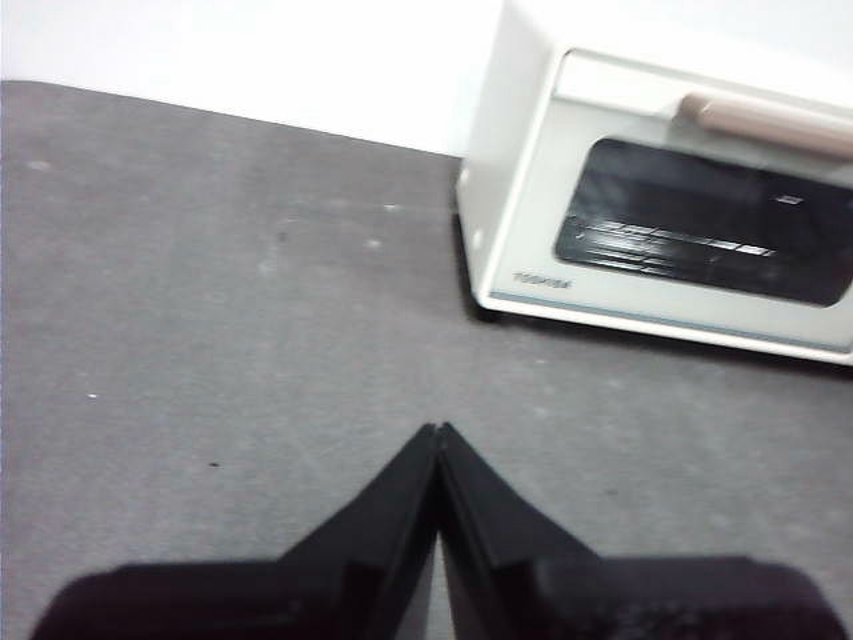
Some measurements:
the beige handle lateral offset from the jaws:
Right: 20.2 cm
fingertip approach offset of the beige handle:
23.7 cm
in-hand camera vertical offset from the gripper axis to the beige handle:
Up: 5.3 cm
